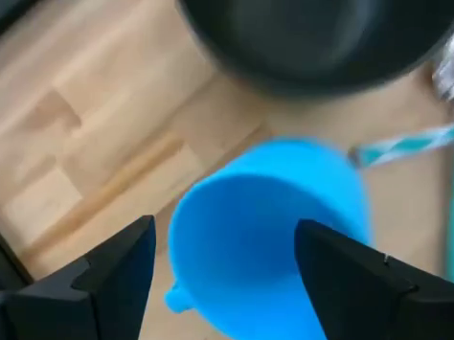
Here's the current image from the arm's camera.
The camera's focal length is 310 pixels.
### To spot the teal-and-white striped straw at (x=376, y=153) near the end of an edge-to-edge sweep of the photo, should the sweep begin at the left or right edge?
Left

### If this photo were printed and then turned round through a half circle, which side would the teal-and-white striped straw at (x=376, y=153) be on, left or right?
Left

